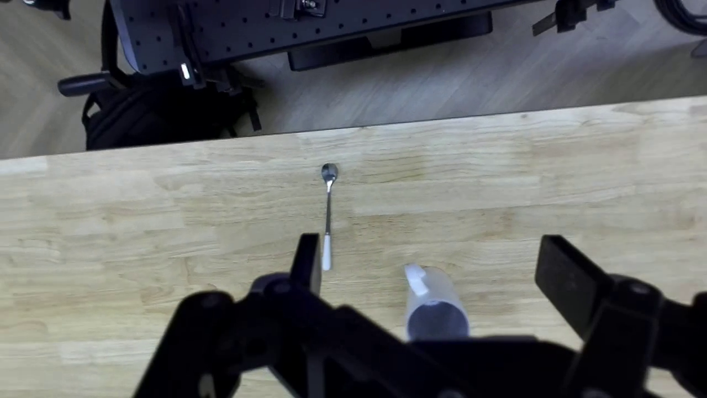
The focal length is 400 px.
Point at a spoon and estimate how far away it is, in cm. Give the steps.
Pixel: (330, 172)
Edges: (329, 163), (329, 269)
Size in the image = 269 − 163 = 106 px
True size ≈ 17.4 cm
Depth = focal length × true size / size in the image = 400 × 17.4 / 106 = 65.7 cm
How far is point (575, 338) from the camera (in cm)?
65.1
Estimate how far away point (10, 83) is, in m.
1.38
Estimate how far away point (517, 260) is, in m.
0.63
